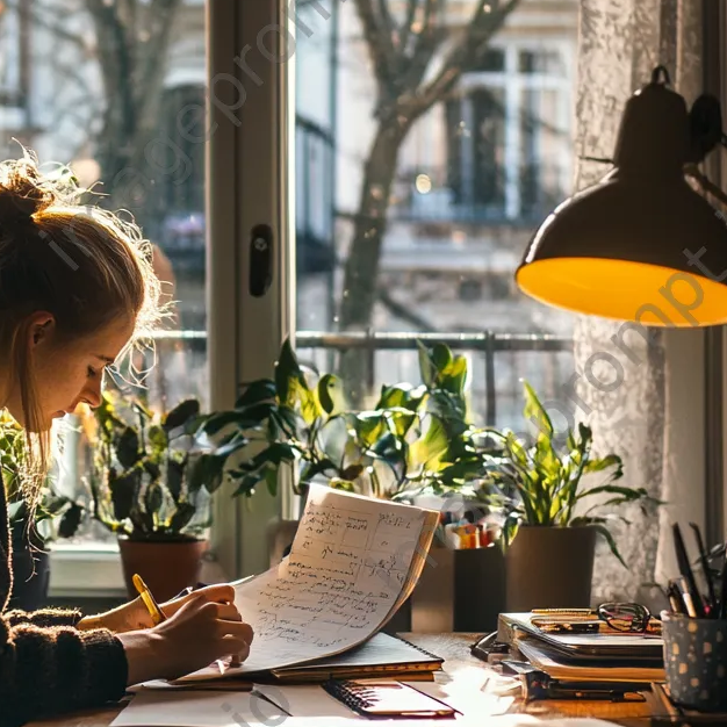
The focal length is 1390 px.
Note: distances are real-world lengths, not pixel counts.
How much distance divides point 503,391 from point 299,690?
3.87 ft

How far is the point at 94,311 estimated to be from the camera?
1557 millimetres

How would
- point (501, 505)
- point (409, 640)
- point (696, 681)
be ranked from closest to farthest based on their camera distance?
point (696, 681) < point (409, 640) < point (501, 505)

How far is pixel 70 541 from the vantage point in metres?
2.59

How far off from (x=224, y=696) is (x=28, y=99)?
1.55 m

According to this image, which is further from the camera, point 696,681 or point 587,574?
point 587,574

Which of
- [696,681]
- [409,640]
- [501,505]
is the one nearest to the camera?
[696,681]

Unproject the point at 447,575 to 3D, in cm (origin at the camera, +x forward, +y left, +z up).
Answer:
(205, -12, -31)

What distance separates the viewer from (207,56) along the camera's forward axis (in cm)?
258

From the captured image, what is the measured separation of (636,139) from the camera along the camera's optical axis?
1.44 meters

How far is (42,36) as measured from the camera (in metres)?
2.62

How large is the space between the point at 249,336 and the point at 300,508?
1.08ft

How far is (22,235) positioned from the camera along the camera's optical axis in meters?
1.56

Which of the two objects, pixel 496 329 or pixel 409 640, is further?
pixel 496 329

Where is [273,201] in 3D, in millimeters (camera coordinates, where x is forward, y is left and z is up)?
(2556, 166, 297)

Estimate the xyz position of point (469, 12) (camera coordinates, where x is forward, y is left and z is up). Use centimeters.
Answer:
(257, -19, 64)

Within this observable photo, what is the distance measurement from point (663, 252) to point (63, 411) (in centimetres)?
71

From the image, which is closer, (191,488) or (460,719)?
(460,719)

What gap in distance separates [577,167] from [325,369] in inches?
22.9

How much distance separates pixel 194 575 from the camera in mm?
2296

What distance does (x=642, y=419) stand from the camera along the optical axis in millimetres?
2381

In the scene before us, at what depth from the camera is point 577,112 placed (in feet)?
7.94

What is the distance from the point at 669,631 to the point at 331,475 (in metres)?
1.06
